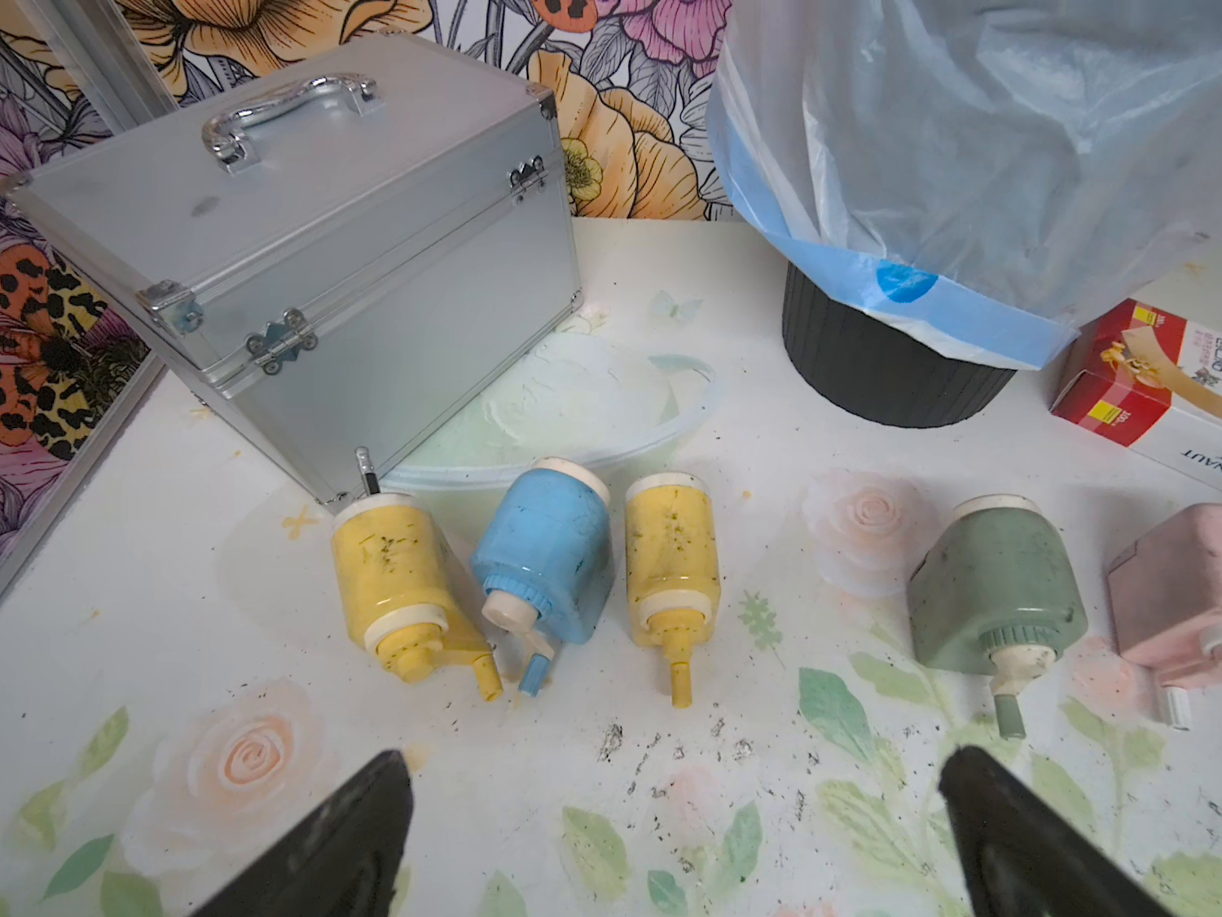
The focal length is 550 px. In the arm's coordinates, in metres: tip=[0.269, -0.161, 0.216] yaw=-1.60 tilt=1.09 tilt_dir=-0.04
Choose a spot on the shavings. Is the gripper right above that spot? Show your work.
Shavings: pixel (667, 751)
Going straight down, the gripper lands at: (682, 853)
Error right in the image ≈ -0.007 m
Error up in the image ≈ 0.043 m
Image right, in the arm's axes = (cos(yaw), sin(yaw)) = (cos(-1.60), sin(-1.60)) = (-0.029, -1.000)
Image up, in the arm's axes = (-sin(yaw), cos(yaw)) = (1.000, -0.029)
Move = error right × image right + error up × image up = -0.007 × (-0.029, -1.000) + 0.043 × (1.000, -0.029) = (0.043, 0.006) m
Goal = tip + move = (0.269, -0.161) + (0.043, 0.006) = (0.312, -0.155) m
Length of the move = √(0.043² + 0.006²) = 0.043 m
Lined up (within 0.02 m)? 0.043 ≥ 0.02, so no
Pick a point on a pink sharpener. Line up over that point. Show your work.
Pink sharpener: pixel (1215, 585)
Going straight down, the gripper lands at: (682, 853)
Error right in the image ≈ 0.263 m
Error up in the image ≈ 0.098 m
Image right, in the arm's axes = (cos(yaw), sin(yaw)) = (cos(-1.60), sin(-1.60)) = (-0.029, -1.000)
Image up, in the arm's axes = (-sin(yaw), cos(yaw)) = (1.000, -0.029)
Move = error right × image right + error up × image up = 0.263 × (-0.029, -1.000) + 0.098 × (1.000, -0.029) = (0.090, -0.266) m
Goal = tip + move = (0.269, -0.161) + (0.090, -0.266) = (0.359, -0.427) m
Length of the move = √(0.090² + (-0.266)²) = 0.281 m
Already lined up (within 0.02 m)? 0.281 ≥ 0.02, so no
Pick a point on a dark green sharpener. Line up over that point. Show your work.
Dark green sharpener: pixel (995, 592)
Going straight down, the gripper lands at: (682, 853)
Error right in the image ≈ 0.149 m
Error up in the image ≈ 0.092 m
Image right, in the arm's axes = (cos(yaw), sin(yaw)) = (cos(-1.60), sin(-1.60)) = (-0.029, -1.000)
Image up, in the arm's axes = (-sin(yaw), cos(yaw)) = (1.000, -0.029)
Move = error right × image right + error up × image up = 0.149 × (-0.029, -1.000) + 0.092 × (1.000, -0.029) = (0.088, -0.152) m
Goal = tip + move = (0.269, -0.161) + (0.088, -0.152) = (0.357, -0.313) m
Length of the move = √(0.088² + (-0.152)²) = 0.176 m
Already lined up (within 0.02 m)? 0.176 ≥ 0.02, so no
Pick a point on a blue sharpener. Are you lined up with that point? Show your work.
Blue sharpener: pixel (544, 550)
Going straight down, the gripper lands at: (682, 853)
Error right in the image ≈ -0.065 m
Error up in the image ≈ 0.111 m
Image right, in the arm's axes = (cos(yaw), sin(yaw)) = (cos(-1.60), sin(-1.60)) = (-0.029, -1.000)
Image up, in the arm's axes = (-sin(yaw), cos(yaw)) = (1.000, -0.029)
Move = error right × image right + error up × image up = -0.065 × (-0.029, -1.000) + 0.111 × (1.000, -0.029) = (0.113, 0.062) m
Goal = tip + move = (0.269, -0.161) + (0.113, 0.062) = (0.382, -0.099) m
Length of the move = √(0.113² + 0.062²) = 0.129 m
Lined up (within 0.02 m)? 0.129 ≥ 0.02, so no
